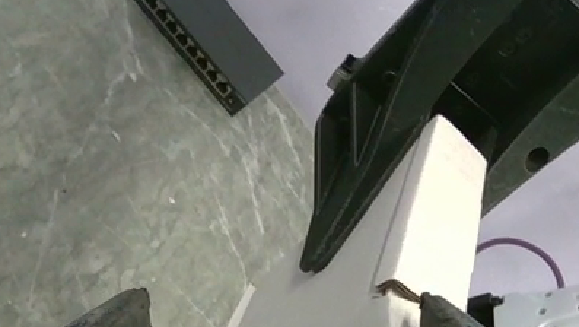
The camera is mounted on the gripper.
The distance from the camera to pixel (416, 305) is 15.7 centimetres.
The depth of pixel (495, 259) is 76.8 centimetres.
The depth of pixel (54, 44) is 51.7 centimetres.
From the viewpoint of this photo, pixel (172, 298) is 46.3 centimetres away.
Going straight from pixel (54, 44) to pixel (435, 70) covers 38.6 centimetres.
Pixel (435, 70) lies at roughly 21.7 centimetres from the camera.
The z-distance from the camera to pixel (191, 270) is 49.0 centimetres.
The picture puts pixel (395, 140) at a depth of 21.8 centimetres.
